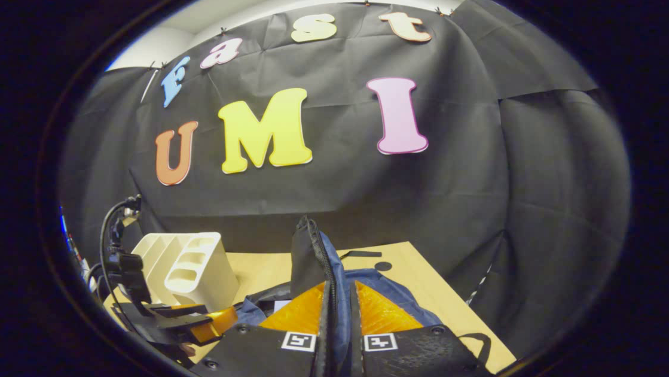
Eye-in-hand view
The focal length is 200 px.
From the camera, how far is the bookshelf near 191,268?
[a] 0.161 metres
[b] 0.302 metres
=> [b]
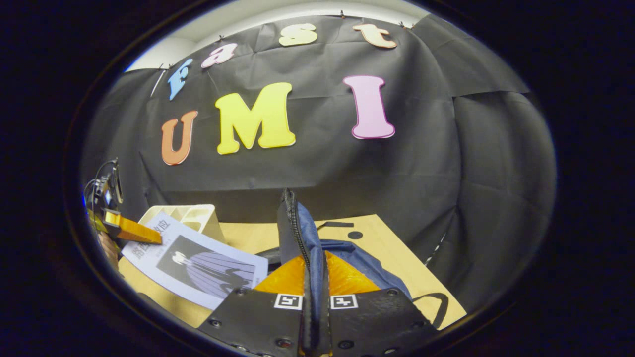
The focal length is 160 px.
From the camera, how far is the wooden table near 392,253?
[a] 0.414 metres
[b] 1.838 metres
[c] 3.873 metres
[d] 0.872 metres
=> [a]
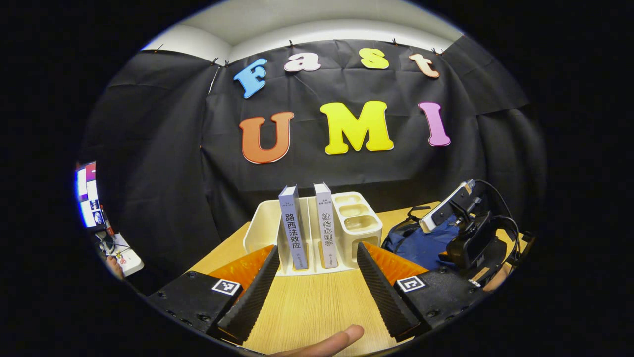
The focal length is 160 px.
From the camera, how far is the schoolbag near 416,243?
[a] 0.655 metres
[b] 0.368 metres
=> [b]
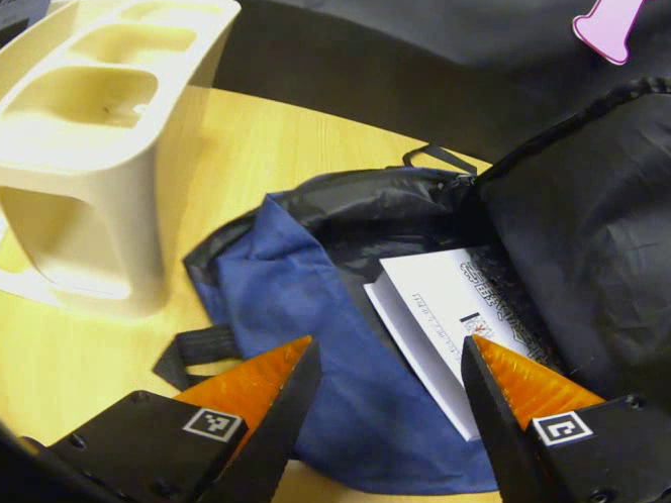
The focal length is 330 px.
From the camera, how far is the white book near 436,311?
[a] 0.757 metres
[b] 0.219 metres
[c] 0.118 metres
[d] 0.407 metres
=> [b]
